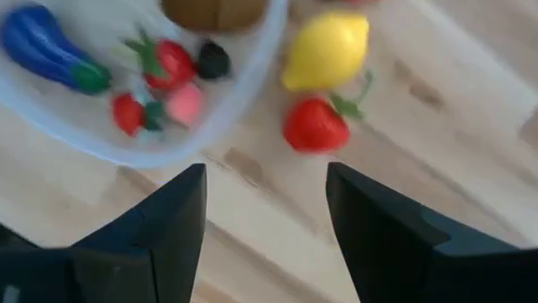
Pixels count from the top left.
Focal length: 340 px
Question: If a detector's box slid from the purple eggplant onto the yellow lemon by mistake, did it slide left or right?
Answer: right

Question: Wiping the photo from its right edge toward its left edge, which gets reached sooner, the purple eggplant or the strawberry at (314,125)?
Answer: the strawberry

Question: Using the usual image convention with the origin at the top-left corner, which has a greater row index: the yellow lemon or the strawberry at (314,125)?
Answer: the strawberry

